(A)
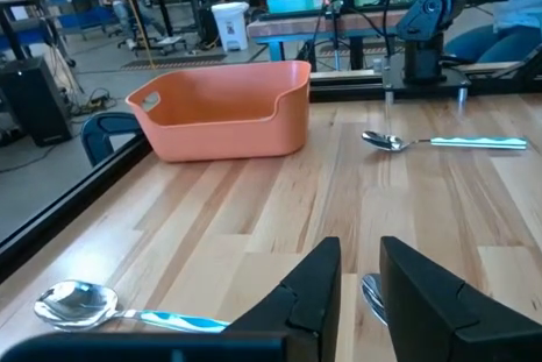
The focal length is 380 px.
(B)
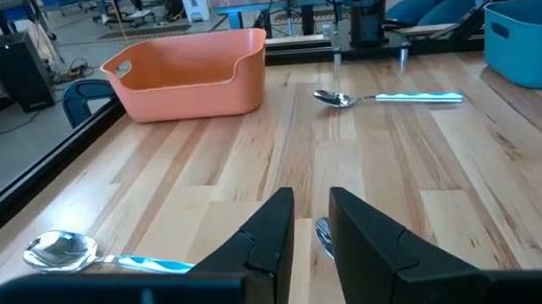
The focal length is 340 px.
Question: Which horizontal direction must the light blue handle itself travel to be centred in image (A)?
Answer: right

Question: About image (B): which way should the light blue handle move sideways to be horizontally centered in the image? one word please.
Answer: left

